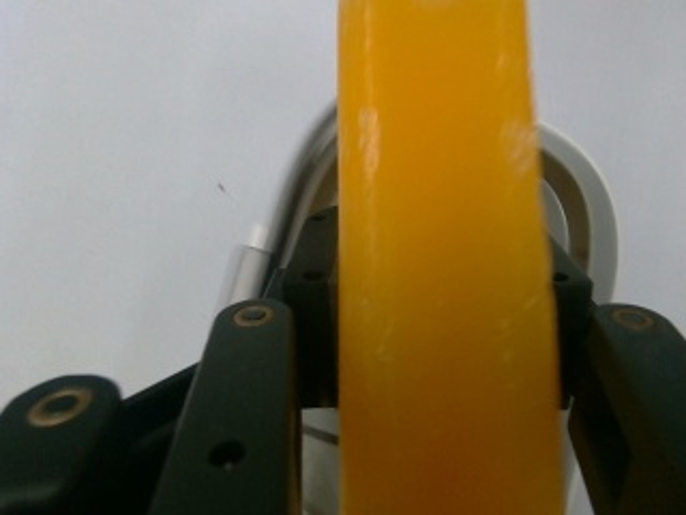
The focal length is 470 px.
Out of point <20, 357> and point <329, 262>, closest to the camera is point <329, 262>.
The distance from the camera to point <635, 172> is 162 millimetres.
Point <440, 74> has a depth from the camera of 75 millimetres.
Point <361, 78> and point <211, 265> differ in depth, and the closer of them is point <361, 78>.
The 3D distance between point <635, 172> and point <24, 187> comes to 227 millimetres.
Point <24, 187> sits 184 millimetres from the camera.
